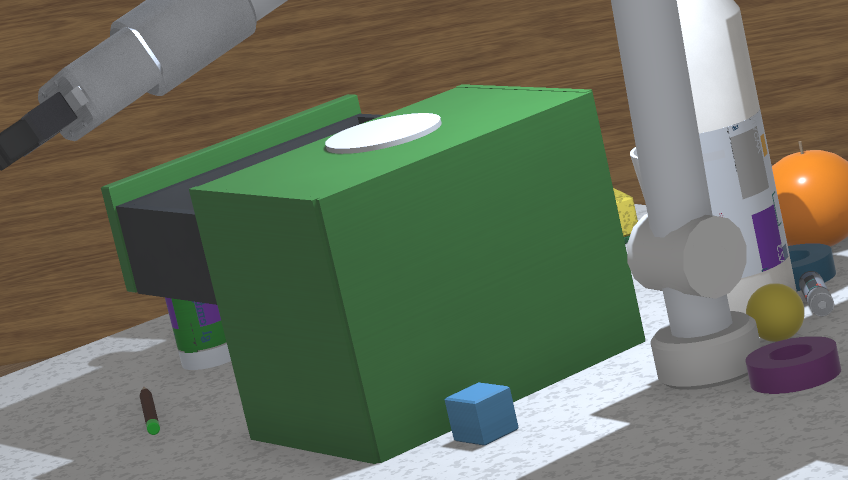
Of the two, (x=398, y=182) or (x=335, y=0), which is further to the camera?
(x=335, y=0)

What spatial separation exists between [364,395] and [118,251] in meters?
0.312

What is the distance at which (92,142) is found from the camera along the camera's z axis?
19.807 feet

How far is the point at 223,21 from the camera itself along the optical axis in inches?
80.16

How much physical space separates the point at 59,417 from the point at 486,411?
0.465 meters

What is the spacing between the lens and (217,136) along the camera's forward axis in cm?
599.1

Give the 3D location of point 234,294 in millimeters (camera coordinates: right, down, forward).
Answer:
(-140, 40, 2385)

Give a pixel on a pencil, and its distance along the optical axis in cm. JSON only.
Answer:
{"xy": [149, 411], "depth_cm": 253.4}

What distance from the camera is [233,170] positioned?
2558 millimetres

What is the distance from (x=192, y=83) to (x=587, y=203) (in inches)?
142.20

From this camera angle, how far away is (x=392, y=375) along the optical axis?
2310 millimetres

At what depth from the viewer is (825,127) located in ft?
18.975

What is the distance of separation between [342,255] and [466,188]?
11.9 centimetres

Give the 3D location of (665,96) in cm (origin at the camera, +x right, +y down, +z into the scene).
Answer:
(16.9, -10.1, 227.3)

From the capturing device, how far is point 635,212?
273.7cm

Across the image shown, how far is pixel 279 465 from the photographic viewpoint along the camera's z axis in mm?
2357

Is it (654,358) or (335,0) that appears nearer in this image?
(654,358)
